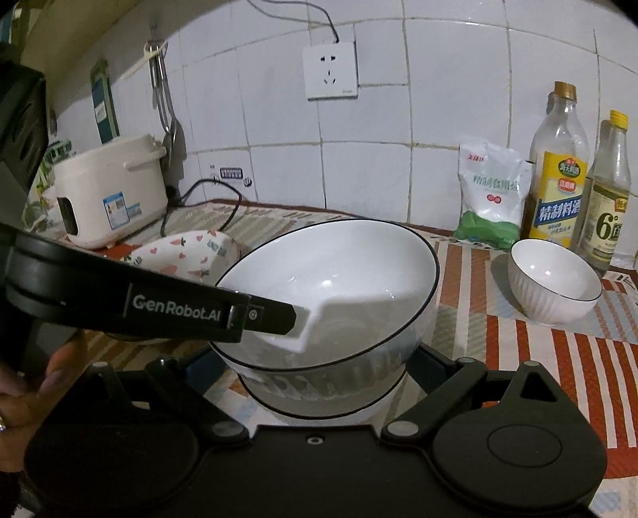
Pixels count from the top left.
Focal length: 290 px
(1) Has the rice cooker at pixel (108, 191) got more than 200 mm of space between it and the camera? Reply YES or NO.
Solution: YES.
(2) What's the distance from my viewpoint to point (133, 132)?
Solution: 635 mm.
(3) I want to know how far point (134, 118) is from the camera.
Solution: 605 mm.
